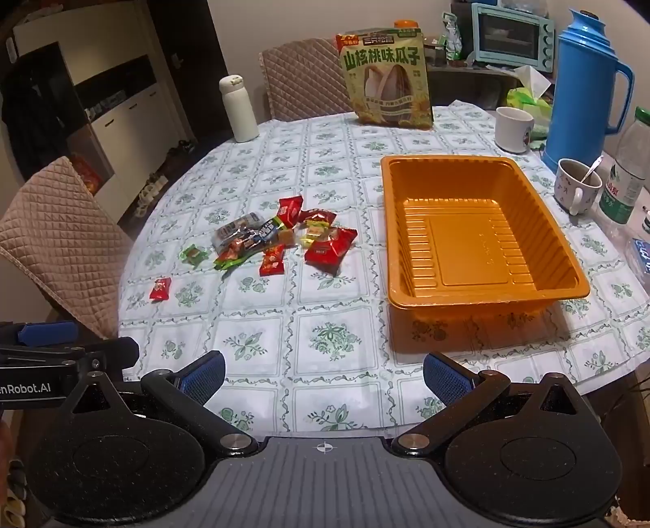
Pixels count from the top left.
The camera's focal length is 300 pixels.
Input: From this vantage point, how far off is the spot at (373, 280) (centimetres)? Tell me briefly.
Output: Looks like 35.6cm.
Input: Find the depth of the spot at (165, 62). [centimetres] Tell me briefly.
Output: Somewhere near 225.6cm.
Input: The spot at (329, 176) and the spot at (564, 189): which one is nearer to the camera? Tell me briefly.
Output: the spot at (564, 189)
Input: What depth would a depth sensor at the camera report for the spot at (302, 414) (centimetres)? Tell me briefly.
Output: Depth: 26.8cm.
